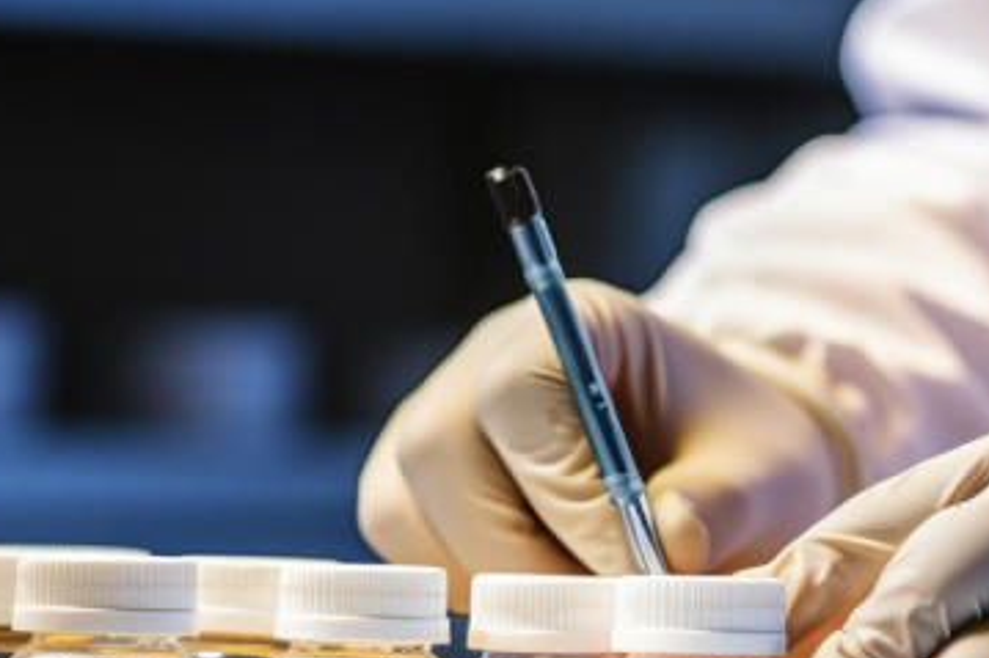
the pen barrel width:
0.9cm.
